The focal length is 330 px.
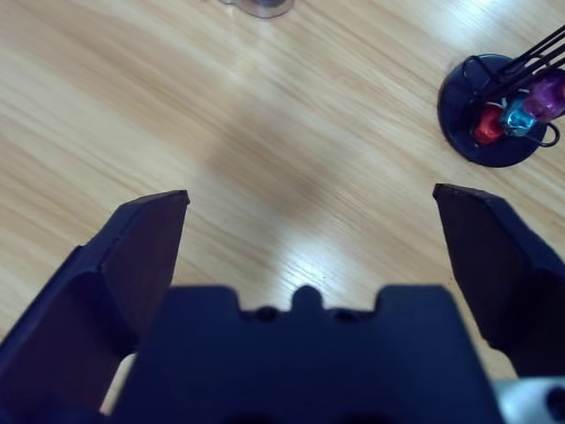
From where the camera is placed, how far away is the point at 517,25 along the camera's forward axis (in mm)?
321

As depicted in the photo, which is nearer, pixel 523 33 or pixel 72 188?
pixel 72 188

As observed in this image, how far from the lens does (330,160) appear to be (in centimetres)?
30.6

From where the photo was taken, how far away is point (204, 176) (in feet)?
0.986

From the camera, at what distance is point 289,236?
30.1cm

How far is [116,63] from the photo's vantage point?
30.1cm

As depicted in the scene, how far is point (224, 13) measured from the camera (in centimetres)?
30.8

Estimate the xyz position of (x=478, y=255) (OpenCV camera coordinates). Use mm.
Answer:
(54, 12, 89)

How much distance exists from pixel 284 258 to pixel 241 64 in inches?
7.18

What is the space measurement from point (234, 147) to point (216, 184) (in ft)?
0.121

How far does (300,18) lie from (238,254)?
22.8 cm

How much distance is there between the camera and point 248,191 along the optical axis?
0.989 ft

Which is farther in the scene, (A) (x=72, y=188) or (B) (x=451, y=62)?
(B) (x=451, y=62)

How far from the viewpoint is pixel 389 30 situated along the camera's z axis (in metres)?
0.315

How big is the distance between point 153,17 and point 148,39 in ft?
0.071

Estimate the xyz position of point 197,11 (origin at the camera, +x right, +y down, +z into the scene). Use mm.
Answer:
(-77, -183, 307)

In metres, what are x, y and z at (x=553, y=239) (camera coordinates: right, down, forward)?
(0.269, 0.028, 0.311)

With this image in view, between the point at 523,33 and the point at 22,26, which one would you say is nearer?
the point at 22,26

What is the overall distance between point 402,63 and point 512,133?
12.3 cm

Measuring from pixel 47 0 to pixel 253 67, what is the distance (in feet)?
0.625

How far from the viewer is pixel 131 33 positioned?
30.3 centimetres
